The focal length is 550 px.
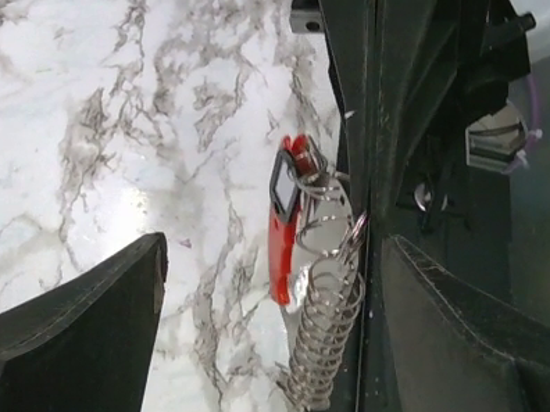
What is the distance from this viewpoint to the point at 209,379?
38.0 cm

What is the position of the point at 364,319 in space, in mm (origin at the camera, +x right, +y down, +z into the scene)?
(69, 87, 422)

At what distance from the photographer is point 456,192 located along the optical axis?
46.9cm

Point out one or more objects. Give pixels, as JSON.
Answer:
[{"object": "red clip", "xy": [285, 218]}, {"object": "silver chain", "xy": [327, 330]}]

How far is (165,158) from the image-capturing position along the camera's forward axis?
1.445ft

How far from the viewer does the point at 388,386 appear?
1.319 feet

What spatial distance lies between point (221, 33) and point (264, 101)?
0.270 ft

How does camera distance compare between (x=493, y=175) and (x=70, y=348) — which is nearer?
(x=70, y=348)

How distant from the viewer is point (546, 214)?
48.7 cm

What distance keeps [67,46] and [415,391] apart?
44.6 centimetres

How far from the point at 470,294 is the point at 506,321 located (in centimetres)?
1.3

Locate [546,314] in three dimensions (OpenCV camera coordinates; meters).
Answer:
(0.226, 0.090, 0.446)

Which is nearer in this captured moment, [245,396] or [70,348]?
[70,348]

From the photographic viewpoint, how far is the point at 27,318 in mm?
90

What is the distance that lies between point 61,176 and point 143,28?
161 millimetres

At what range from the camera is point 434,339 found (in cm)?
9.6

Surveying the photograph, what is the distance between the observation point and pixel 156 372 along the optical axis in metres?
0.375

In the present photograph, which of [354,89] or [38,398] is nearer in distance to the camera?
[38,398]
